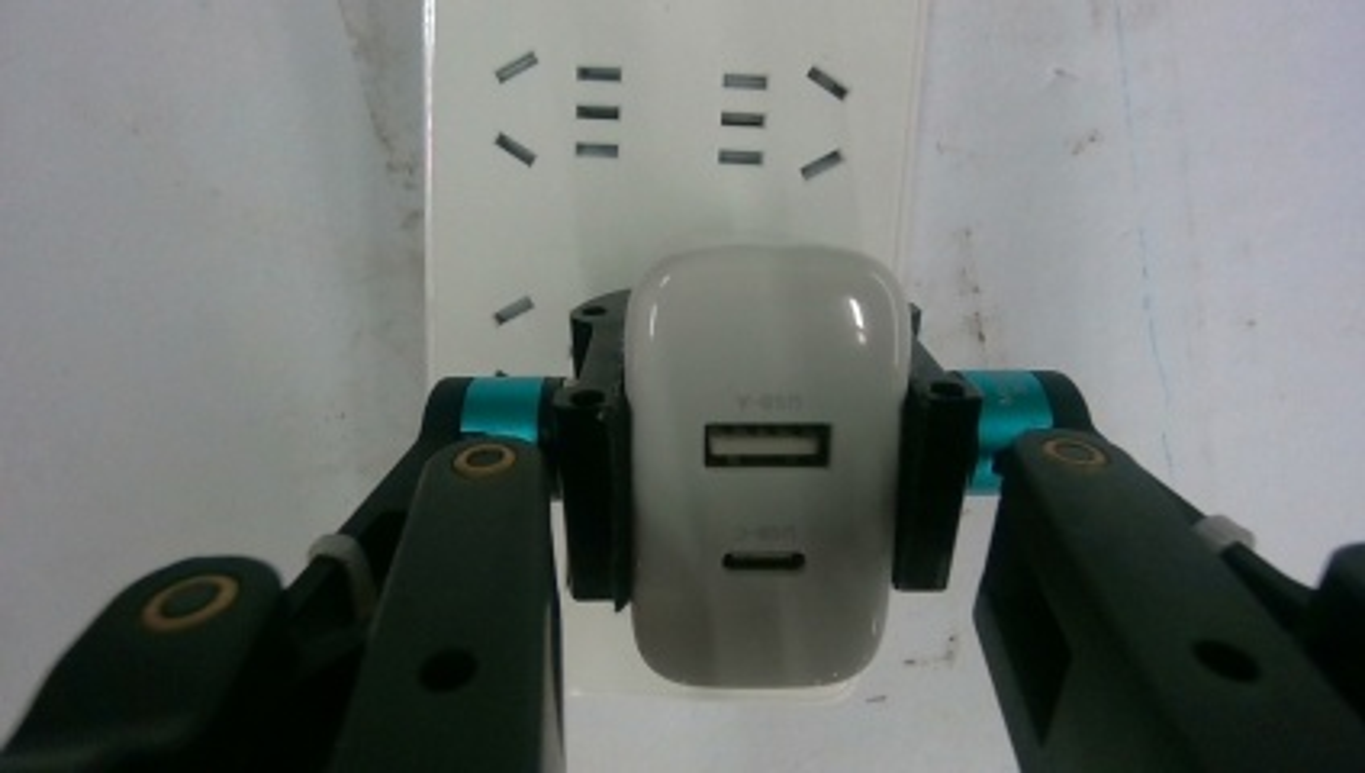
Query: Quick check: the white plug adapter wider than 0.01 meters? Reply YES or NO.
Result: YES.
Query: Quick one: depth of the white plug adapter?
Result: About 0.061 meters.
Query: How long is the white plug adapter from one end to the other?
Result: About 0.041 meters.
